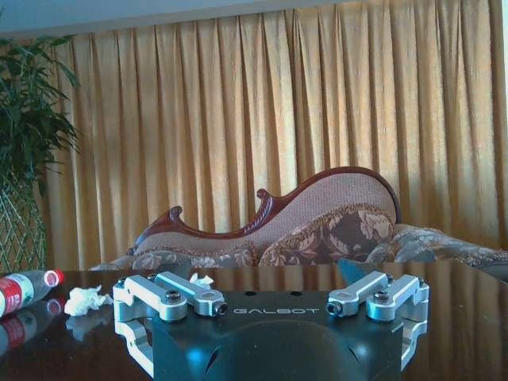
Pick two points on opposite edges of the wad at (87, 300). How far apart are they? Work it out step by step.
Real size ≈ 3.8 cm
Edge pixels: (86, 288), (88, 310)
Apparent size = √((88 - 86)² + (310 - 288)²) = 22 px
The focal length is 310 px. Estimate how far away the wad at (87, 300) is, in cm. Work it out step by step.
Depth = focal length × real size / apparent size = 310 × 3.8 / 22 = 53.5 cm
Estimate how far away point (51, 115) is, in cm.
205.7
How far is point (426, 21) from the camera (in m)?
2.344
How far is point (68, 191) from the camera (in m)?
2.653
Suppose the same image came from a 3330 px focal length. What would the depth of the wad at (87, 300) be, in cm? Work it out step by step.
Depth = focal length × real size / apparent size = 3330 × 3.8 / 22 = 575.2 cm
